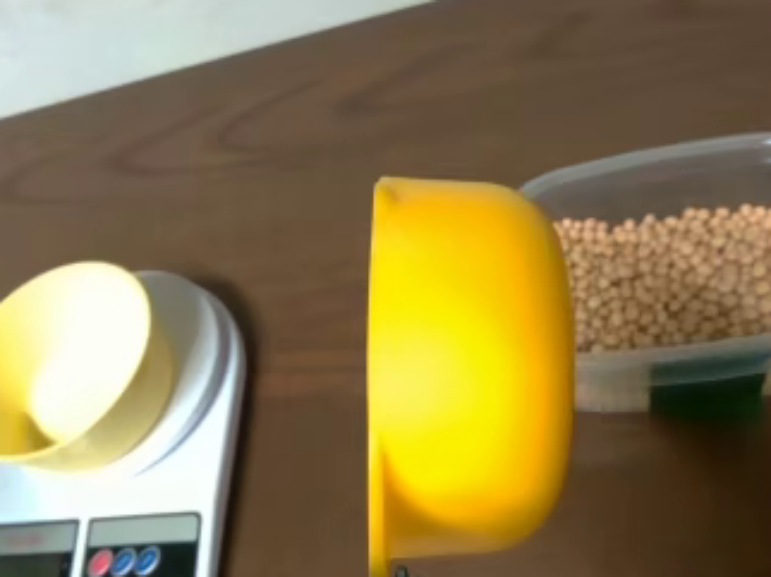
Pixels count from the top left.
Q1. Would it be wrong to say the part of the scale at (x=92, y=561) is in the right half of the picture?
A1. yes

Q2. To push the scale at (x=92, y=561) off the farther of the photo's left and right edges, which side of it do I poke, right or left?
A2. left

